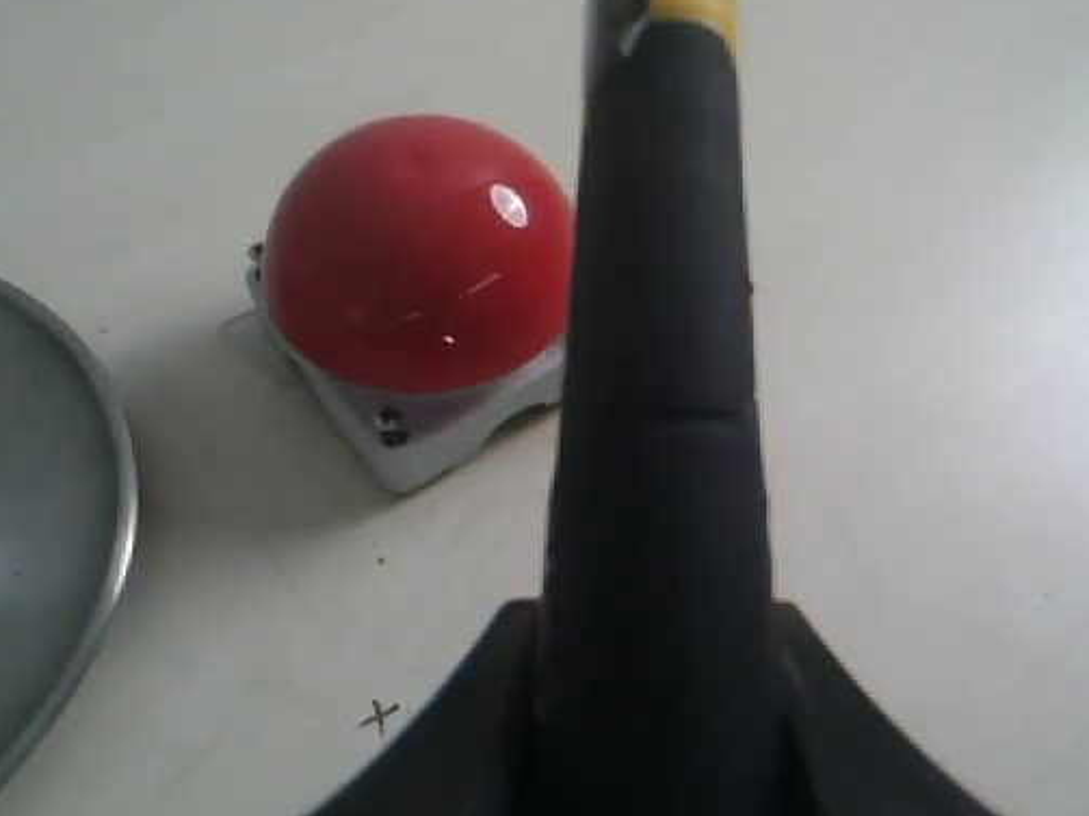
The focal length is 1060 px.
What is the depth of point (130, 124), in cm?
38.4
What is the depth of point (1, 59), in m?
0.393
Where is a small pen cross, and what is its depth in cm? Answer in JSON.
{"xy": [379, 719], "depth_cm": 27.9}
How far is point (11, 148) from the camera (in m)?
0.371
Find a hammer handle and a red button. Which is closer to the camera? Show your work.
Hammer handle: at (654, 392), depth ≈ 9.1 cm
Red button: at (416, 249), depth ≈ 28.2 cm
Compare the depths: 9.1 < 28.2
Answer: hammer handle
